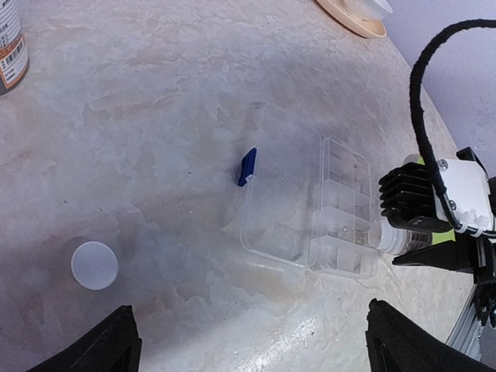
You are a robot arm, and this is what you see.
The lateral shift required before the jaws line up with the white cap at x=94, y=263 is 9 centimetres to the left.
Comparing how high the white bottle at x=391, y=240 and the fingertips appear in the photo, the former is higher.
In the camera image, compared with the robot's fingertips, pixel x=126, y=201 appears higher.
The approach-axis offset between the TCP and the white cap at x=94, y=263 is 4 centimetres.
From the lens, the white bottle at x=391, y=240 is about 20 centimetres away.
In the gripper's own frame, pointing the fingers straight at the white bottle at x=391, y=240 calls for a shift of 12 centimetres to the right and 4 centimetres down.
